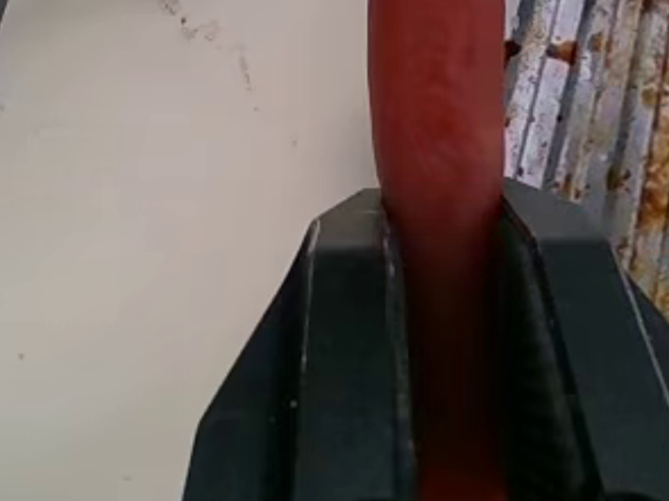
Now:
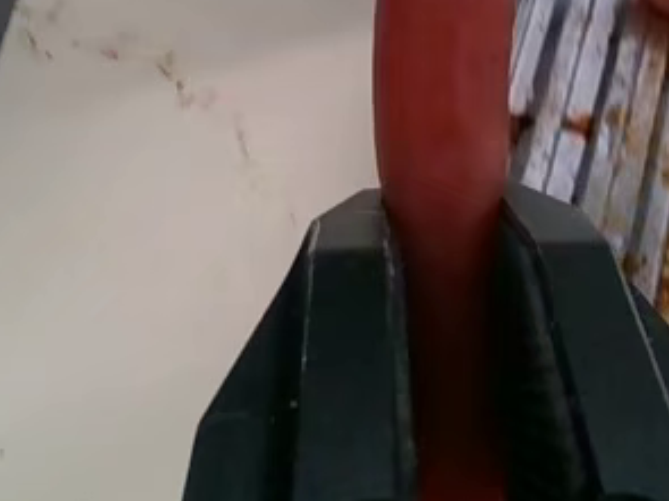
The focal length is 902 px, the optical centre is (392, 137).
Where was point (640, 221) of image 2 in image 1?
[623, 138]
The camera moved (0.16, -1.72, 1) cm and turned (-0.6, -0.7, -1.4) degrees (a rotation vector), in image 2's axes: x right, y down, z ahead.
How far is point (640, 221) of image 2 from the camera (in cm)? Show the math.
Same point in image 1: (623, 138)
Lens distortion: small
With the camera's turn undone = (623, 138) rotated by (0.6, 0.7, 1.4) degrees = (635, 134)
Disparity in y = 134 − 221 = -87 px
Pixels from centre = 134 − 137 = -3 px
Depth = (focal length × move down − pixels from centre × move ahead) ÷ disparity = (902 × (-1.72) − (-3) × 1) ÷ (-87) = (-1551.44 − (-3)) ÷ (-87) = -1548.44 ÷ (-87) = 17.8 cm
